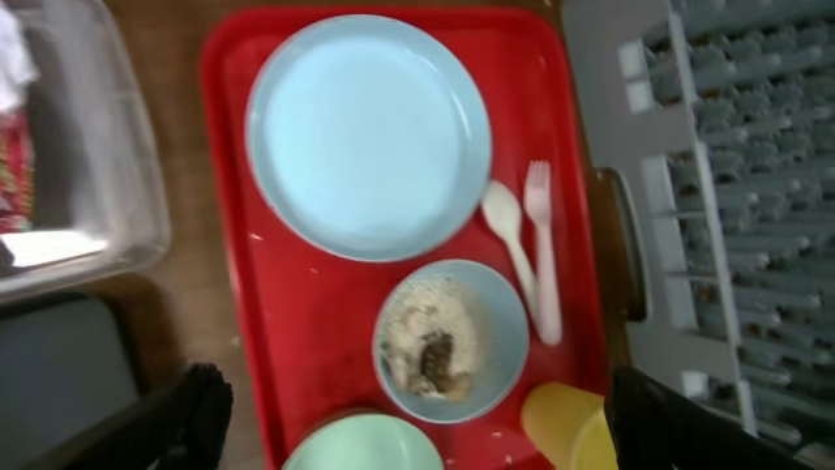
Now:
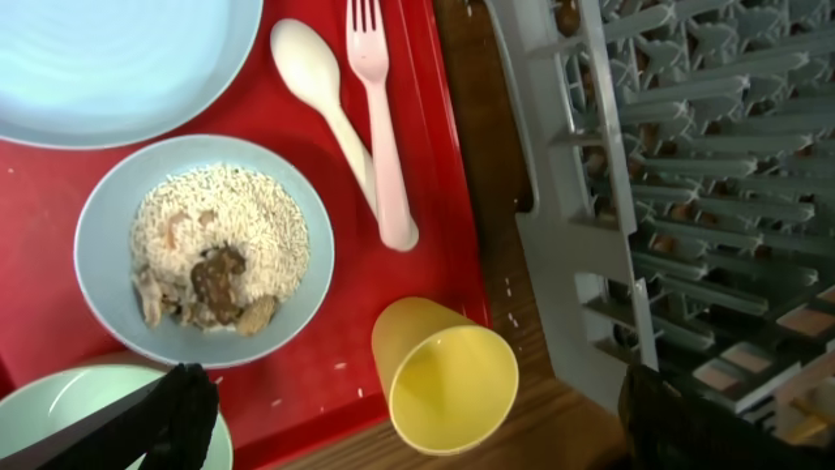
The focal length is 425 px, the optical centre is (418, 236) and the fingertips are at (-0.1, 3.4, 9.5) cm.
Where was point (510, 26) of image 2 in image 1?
[639, 194]
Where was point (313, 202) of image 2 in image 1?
[515, 306]
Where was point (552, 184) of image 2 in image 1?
[665, 303]
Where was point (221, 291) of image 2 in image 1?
[443, 367]
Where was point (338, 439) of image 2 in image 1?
out of view
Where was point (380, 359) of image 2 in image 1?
[529, 430]
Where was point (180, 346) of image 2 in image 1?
[414, 405]
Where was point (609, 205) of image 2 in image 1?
[703, 322]
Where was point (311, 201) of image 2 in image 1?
[511, 305]
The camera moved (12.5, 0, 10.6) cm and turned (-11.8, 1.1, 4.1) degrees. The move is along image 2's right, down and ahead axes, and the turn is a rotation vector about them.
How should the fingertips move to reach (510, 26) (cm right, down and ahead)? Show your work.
In image 1: (639, 194)
Lens distortion: small
Without the rotation = (639, 194) rotated by (11.8, -1.1, -4.1) degrees = (632, 87)
Disparity in x = 632 - 510 = 122 px
Pixels from centre = 632 - 418 = 214 px
Depth = (focal length · move right - pixels from centre · move ahead) / disparity = (425 · 12.5 - 214 · 10.6) / 122 = (5312.5 - 2268.4) / 122 = 3044.1 / 122 = 25.0 cm
Right of the camera = (x - centre x) · depth / focal length = (510 - 418) · 25.0 / 425 = 5.4 cm
Down from the camera = (y - centre y) · depth / focal length = (26 - 236) · 25.0 / 425 = -12.4 cm
From the fingertips = (right, down, depth) - fingertips = (5.4, -12.4, 25.0) - (-0.1, 3.4, 9.5) = (5.5, -15.8, 15.5) cm
Is that point where the fingertips would close? no
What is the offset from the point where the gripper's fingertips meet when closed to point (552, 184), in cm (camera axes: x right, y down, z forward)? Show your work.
In image 1: (665, 303)
Lens distortion: small
Without the rotation = (665, 303) rotated by (11.8, -1.1, -4.1) degrees = (654, 198)
Disparity in x = 654 - 552 = 102 px
Pixels from centre = 654 - 418 = 236 px
Depth = (focal length · move right - pixels from centre · move ahead) / disparity = (425 · 12.5 - 236 · 10.6) / 102 = (5312.5 - 2501.6) / 102 = 2810.9 / 102 = 27.6 cm
Right of the camera = (x - centre x) · depth / focal length = (552 - 418) · 27.6 / 425 = 8.7 cm
Down from the camera = (y - centre y) · depth / focal length = (184 - 236) · 27.6 / 425 = -3.4 cm
From the fingertips = (right, down, depth) - fingertips = (8.7, -3.4, 27.6) - (-0.1, 3.4, 9.5) = (8.8, -6.8, 18.1) cm
Is that point where the fingertips would close? no
